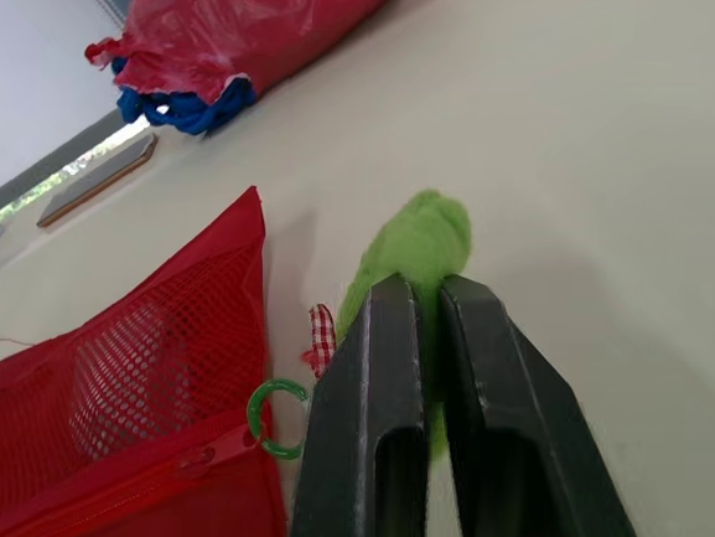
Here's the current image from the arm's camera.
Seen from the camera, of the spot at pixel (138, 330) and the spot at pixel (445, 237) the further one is the spot at pixel (138, 330).
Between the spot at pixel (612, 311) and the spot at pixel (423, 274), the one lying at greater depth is the spot at pixel (612, 311).
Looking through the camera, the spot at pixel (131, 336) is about 24.2 cm away.
